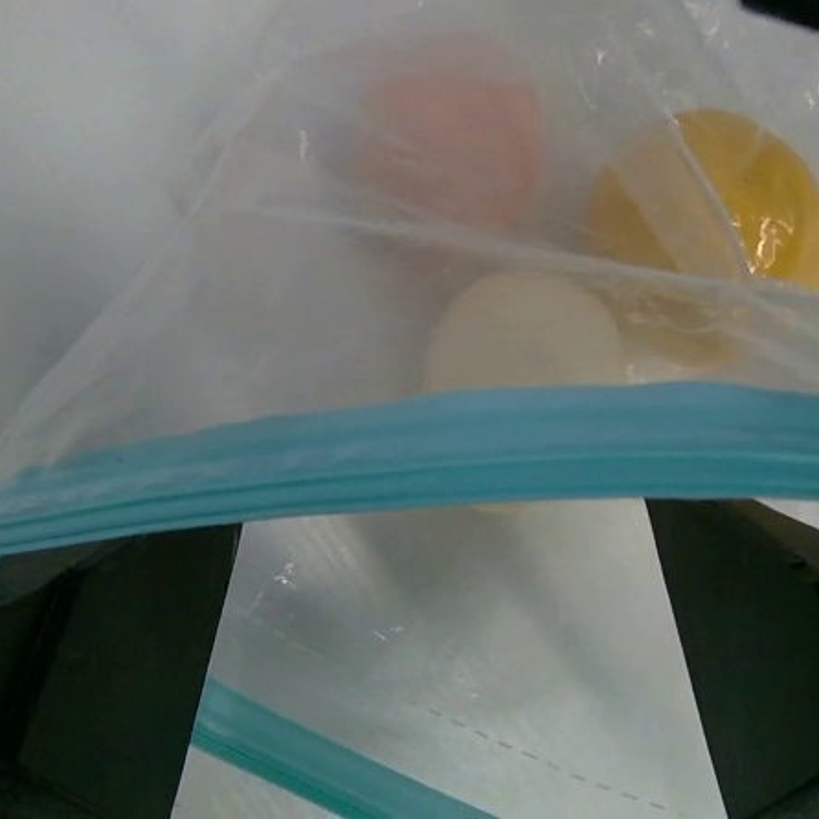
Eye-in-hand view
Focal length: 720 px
Would pulling the bag at <544, 245> to the right bring it closer to the centre of the photo?
Answer:
no
If an object sitting exactly at the photo's centre swapped places with the blue zip strip at <239, 731>, which way would the blue zip strip at <239, 731> move, right or left?
Answer:
right
To put the bag at <544, 245> dead centre, is aiming the camera a bit more to the right the correct fix?
Answer:
yes
